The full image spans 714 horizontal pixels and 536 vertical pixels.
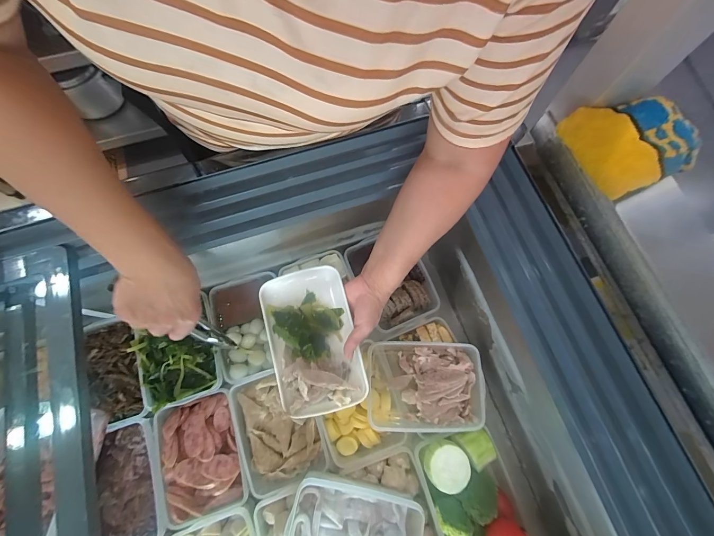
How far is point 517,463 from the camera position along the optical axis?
551mm

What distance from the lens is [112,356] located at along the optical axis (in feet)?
1.787

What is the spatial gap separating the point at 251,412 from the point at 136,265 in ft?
1.077

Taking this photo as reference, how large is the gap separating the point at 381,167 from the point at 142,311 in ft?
1.105

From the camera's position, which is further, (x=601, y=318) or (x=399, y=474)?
(x=399, y=474)

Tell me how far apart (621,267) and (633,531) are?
28.2cm

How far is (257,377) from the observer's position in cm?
52.7

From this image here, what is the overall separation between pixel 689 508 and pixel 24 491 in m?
0.679

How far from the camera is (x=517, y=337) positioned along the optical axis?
1.395 ft

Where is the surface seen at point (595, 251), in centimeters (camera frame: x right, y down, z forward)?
(28.6, -2.0, 36.8)

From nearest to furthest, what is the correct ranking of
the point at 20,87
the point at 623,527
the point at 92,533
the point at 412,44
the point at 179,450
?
the point at 412,44 → the point at 20,87 → the point at 92,533 → the point at 623,527 → the point at 179,450

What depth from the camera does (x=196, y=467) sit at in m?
0.472

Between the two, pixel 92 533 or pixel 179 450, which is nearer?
pixel 92 533

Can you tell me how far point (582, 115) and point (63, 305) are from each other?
2.018 ft

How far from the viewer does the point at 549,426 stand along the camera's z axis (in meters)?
0.413

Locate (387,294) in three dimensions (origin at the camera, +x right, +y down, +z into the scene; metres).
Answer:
(0.044, 0.039, 0.447)

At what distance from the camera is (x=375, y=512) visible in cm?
44.8

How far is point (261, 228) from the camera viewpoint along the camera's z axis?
1.469 feet

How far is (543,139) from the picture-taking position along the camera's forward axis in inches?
15.63

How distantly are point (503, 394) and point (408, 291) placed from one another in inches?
9.42

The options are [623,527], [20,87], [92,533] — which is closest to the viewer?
[20,87]

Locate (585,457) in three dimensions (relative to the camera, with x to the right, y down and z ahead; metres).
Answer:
(0.267, 0.221, 0.359)

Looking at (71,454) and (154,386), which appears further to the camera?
(154,386)
